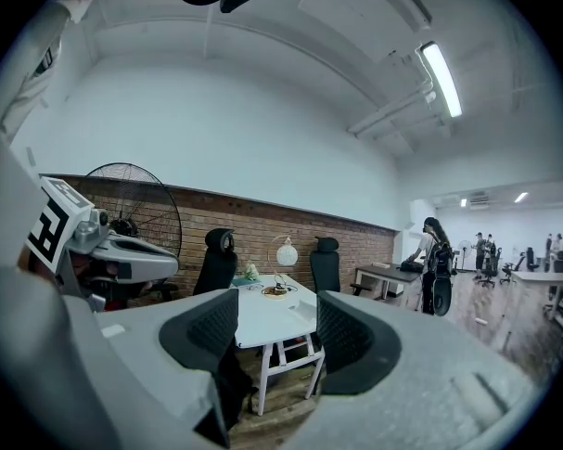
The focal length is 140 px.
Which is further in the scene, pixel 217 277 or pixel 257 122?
pixel 257 122

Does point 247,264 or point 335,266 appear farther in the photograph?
point 335,266

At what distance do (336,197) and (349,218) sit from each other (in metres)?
0.331

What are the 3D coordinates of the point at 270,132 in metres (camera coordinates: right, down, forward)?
(-0.105, -0.910, 1.225)

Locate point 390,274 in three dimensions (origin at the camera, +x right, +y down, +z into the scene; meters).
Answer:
(1.419, 0.638, 1.513)

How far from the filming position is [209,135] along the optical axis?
0.987 m

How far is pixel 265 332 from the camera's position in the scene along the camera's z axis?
0.491 metres

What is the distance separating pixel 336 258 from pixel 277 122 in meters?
1.600

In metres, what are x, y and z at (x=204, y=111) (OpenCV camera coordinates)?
(-0.684, -1.016, 0.952)

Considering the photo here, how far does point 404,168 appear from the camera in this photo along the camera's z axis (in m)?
2.325

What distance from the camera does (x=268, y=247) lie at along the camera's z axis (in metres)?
1.346

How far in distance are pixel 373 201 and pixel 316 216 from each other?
1.079 meters

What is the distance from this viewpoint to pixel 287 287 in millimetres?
1029

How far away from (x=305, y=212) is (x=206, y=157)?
1109mm

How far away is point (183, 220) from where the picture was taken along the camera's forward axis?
103.2cm

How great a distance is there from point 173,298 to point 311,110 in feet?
8.229

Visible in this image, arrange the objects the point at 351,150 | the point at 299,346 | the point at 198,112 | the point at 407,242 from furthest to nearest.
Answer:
1. the point at 407,242
2. the point at 351,150
3. the point at 198,112
4. the point at 299,346

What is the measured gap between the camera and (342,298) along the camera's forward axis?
7.8 cm

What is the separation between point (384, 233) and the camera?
227.3 cm

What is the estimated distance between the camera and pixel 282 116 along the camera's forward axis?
1.285 m

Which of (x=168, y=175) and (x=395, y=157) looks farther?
(x=395, y=157)

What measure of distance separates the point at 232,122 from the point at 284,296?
147.6cm

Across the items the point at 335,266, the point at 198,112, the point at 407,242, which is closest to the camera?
the point at 198,112
